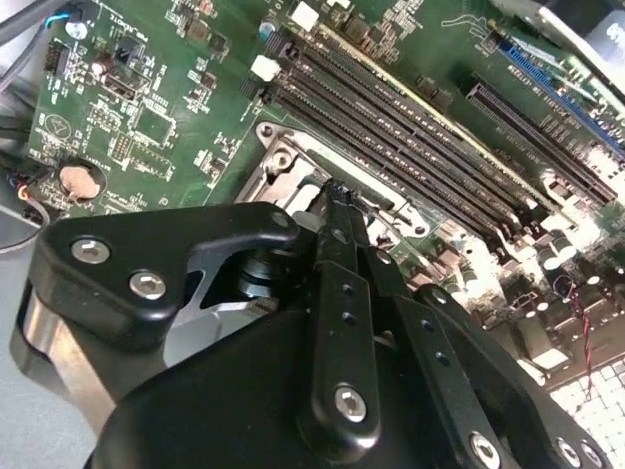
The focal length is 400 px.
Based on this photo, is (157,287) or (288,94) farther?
(288,94)

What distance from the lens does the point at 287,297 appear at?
11.0cm

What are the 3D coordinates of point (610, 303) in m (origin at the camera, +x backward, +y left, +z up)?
(-0.211, -0.159, -0.037)

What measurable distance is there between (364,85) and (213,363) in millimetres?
134

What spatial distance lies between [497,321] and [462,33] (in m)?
0.17

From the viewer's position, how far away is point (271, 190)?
19.3 cm

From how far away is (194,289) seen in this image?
92 millimetres

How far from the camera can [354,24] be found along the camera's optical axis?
0.15 metres

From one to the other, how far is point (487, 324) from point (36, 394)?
0.24m

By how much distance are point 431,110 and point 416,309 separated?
0.247ft

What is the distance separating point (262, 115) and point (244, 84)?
0.03 meters

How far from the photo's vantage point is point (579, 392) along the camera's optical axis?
0.21m

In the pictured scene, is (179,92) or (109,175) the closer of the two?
(179,92)

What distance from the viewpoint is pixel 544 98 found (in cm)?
16.5

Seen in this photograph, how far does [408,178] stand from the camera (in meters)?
0.19

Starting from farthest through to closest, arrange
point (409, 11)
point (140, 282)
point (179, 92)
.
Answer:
point (179, 92)
point (409, 11)
point (140, 282)

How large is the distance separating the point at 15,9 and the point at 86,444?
192 mm

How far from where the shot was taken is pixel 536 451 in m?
0.08

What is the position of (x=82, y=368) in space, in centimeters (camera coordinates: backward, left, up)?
(-6.5, 3.8, -2.2)

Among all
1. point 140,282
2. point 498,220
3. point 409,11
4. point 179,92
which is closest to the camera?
point 140,282

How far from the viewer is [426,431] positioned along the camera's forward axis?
0.232 feet

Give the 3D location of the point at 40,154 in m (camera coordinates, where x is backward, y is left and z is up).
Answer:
(-0.199, 0.139, 0.041)

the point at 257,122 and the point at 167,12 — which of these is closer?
the point at 167,12
